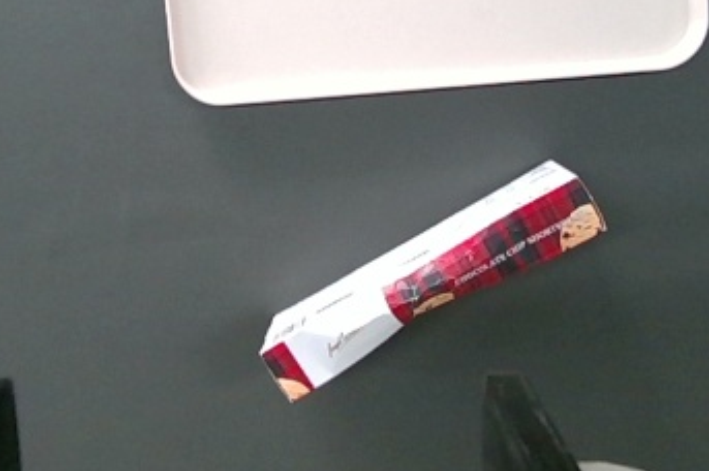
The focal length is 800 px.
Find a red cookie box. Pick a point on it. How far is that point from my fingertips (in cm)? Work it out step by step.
Where the fingertips would meet: pixel (244, 379), depth ≈ 16.3 cm
Red cookie box: pixel (437, 277), depth ≈ 49.7 cm
Forward = object depth − fingertip depth = 49.7 − 16.3 = 33.4 cm
Right of the fingertips ≈ 9.5 cm
Down from the fingertips ≈ 4.4 cm
Straight-line distance = √(forward² + right² + down²) = √(33.4² + 9.5² + 4.4²) = 35.0 cm
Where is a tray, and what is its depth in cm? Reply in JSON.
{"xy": [205, 58], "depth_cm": 57.9}
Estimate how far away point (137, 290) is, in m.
0.599
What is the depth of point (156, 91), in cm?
58.3
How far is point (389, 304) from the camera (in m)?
0.501
